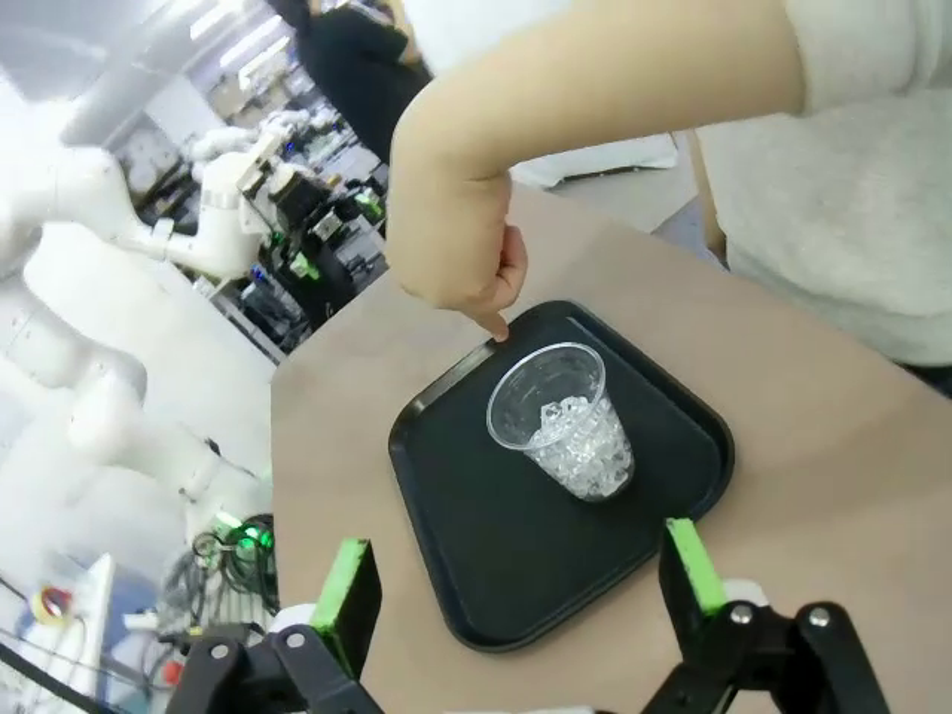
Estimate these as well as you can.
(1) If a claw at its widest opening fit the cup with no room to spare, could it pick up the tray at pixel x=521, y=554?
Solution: no
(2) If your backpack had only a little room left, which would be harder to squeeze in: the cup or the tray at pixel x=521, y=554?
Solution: the tray
